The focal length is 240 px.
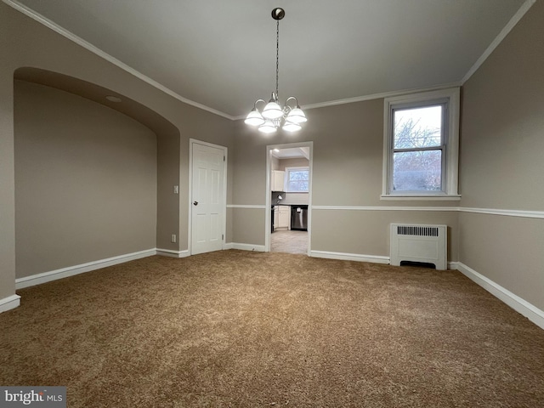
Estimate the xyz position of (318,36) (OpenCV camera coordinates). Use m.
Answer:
(0.48, -1.73, 2.44)

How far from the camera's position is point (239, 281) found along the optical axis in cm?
288

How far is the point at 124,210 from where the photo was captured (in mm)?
3703

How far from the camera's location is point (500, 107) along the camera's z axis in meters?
2.47

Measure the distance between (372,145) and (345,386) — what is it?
3.45m

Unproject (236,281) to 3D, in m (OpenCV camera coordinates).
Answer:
(-0.43, 0.95, 2.87)

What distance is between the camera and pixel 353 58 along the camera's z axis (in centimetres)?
280

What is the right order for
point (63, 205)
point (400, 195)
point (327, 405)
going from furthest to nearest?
point (400, 195) > point (63, 205) > point (327, 405)

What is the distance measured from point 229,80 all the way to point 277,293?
115 inches

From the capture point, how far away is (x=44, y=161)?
9.11 feet

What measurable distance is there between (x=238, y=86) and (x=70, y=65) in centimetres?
195

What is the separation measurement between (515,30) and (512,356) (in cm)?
278

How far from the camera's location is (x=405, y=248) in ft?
11.8

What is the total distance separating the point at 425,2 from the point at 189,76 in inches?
108

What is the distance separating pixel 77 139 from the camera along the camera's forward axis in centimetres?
310

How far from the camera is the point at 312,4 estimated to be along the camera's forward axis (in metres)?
2.04

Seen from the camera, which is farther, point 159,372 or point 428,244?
point 428,244

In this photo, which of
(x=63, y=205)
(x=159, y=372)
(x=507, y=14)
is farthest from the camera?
(x=63, y=205)

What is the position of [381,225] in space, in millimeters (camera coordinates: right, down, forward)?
(1759, 349, 3785)

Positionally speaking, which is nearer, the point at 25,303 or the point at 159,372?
the point at 159,372

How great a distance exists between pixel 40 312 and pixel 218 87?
3328mm

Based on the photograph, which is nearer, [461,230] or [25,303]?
[25,303]

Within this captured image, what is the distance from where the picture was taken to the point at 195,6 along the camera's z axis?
2.07m
